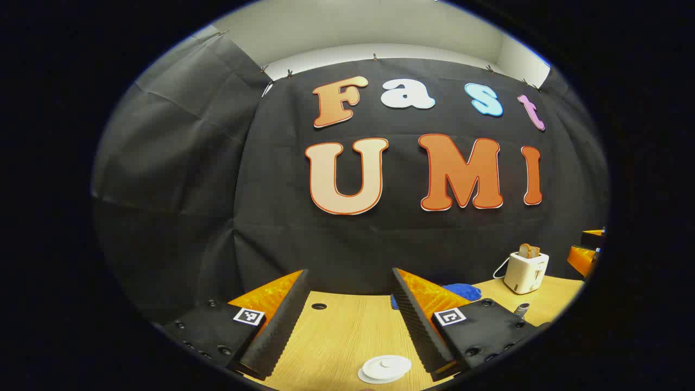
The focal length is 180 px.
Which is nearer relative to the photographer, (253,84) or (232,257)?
(232,257)

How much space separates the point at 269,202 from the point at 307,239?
22.6 cm

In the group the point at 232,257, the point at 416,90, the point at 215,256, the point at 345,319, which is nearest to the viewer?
the point at 345,319

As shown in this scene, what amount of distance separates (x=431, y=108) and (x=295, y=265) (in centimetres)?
95.3

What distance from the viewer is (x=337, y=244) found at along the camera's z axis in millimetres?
630

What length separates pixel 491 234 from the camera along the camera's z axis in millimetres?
442

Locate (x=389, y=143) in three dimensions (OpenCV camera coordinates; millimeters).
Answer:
(152, -234, 601)

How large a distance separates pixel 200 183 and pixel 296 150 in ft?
1.39

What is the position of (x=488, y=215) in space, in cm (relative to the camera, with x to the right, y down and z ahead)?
(48.3, 6.4, 45.0)

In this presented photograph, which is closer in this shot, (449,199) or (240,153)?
(449,199)

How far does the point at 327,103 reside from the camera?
2.286ft

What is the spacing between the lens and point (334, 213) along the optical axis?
24.81 inches

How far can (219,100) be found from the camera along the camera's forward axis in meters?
0.49

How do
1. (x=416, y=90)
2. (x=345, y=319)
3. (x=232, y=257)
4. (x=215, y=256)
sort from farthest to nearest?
(x=416, y=90), (x=232, y=257), (x=215, y=256), (x=345, y=319)

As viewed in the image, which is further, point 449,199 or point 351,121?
point 351,121

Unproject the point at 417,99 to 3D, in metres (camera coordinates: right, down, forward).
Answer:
(0.317, -0.512, 0.625)

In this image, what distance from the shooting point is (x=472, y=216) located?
0.47 meters

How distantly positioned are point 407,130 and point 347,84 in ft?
1.44

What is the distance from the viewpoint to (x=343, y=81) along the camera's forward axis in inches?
27.84

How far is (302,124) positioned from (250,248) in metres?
0.66

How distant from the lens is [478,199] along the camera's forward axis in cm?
47.0

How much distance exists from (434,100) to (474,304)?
84.8cm

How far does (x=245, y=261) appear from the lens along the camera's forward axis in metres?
0.60
